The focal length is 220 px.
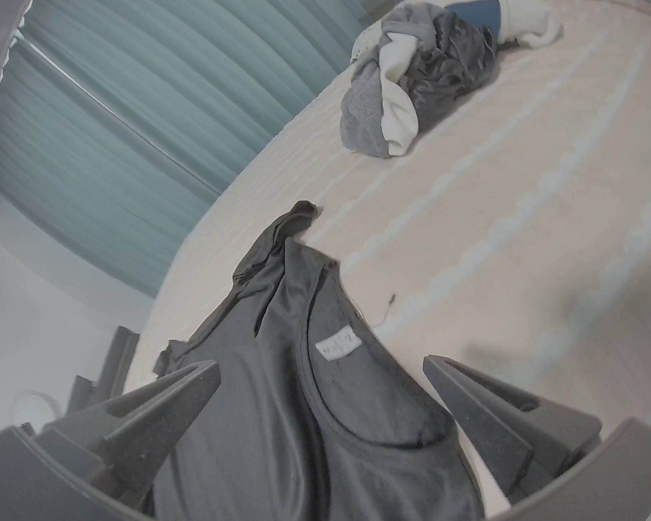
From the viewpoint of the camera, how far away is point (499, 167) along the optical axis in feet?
0.507

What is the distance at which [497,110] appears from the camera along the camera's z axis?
0.180 metres

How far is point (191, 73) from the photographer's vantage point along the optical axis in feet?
3.182

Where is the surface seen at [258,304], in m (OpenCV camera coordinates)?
(-0.087, 0.058, 0.281)

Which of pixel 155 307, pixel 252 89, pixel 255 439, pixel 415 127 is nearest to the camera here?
pixel 255 439

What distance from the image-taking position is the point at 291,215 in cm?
29.3

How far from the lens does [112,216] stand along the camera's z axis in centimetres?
145.2

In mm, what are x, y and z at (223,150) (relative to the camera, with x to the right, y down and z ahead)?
(-710, -767, 1363)

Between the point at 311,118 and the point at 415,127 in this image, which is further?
the point at 311,118

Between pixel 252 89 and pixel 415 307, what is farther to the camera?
pixel 252 89

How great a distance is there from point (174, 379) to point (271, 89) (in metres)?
1.594

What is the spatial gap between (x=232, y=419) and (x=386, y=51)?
18.85 inches

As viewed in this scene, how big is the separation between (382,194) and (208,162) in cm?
159.4

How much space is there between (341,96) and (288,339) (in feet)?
2.428

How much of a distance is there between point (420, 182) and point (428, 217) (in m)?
0.051

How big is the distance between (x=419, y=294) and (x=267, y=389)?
0.547 ft

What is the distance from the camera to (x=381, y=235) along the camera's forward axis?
21.1 centimetres

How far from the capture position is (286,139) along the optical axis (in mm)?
789

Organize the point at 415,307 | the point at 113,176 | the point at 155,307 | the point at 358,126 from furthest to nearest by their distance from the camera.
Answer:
the point at 113,176 > the point at 155,307 > the point at 358,126 > the point at 415,307

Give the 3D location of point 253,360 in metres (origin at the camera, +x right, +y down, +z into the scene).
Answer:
(-0.081, 0.114, 0.236)

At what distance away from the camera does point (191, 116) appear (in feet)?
3.786

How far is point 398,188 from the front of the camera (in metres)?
0.227
